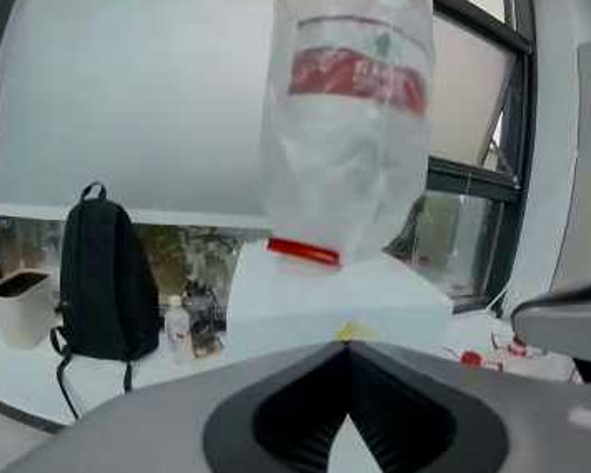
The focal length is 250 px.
the spot at column 148, row 325 depth: 0.77 m
the spot at column 435, row 124 camera range: 0.96 m
3D dist the spot at column 435, row 124 to the spot at column 148, row 325: 1.37 m
the spot at column 491, row 303 vs the spot at column 377, row 9 closest: The spot at column 377, row 9
